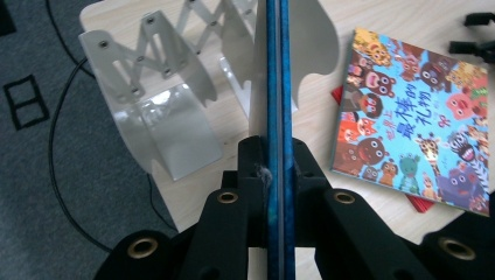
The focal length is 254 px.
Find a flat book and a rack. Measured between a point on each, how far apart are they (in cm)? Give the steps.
Flat book: at (414, 117), depth ≈ 41.5 cm
Rack: at (169, 111), depth ≈ 39.8 cm
Gap across the image ≈ 39.8 cm
Depth gap = 41.5 - 39.8 = 1.7 cm
Distance = sqrt(gap across the image^2 + depth gap^2) = sqrt(39.8^2 + 1.7^2) = 39.8 cm
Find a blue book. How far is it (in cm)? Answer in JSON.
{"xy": [277, 117], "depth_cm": 8.6}
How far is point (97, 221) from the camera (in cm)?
92.2
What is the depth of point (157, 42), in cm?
32.6
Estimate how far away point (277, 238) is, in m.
0.076
